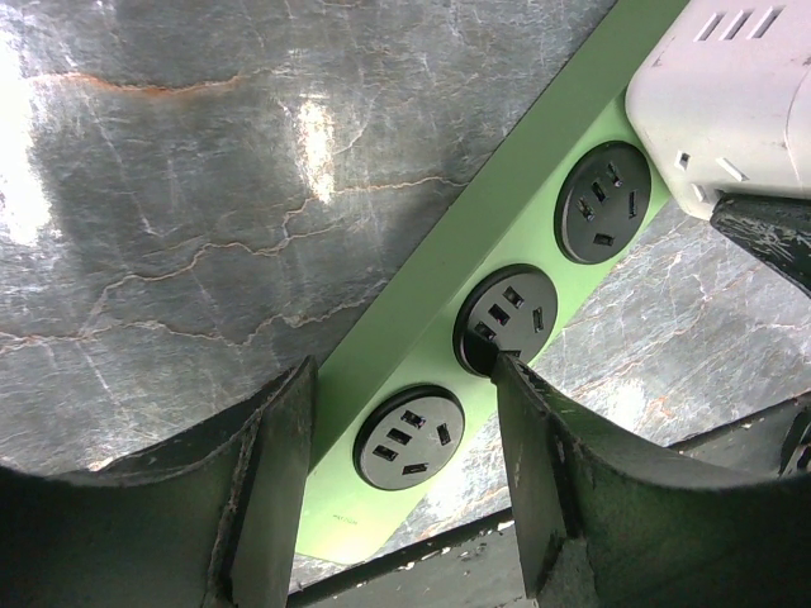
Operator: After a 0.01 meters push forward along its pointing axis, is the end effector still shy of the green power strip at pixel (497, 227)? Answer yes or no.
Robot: yes
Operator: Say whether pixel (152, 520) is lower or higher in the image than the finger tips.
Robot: lower
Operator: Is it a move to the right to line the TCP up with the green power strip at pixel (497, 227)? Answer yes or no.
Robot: yes
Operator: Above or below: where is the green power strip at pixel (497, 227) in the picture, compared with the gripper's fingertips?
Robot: above
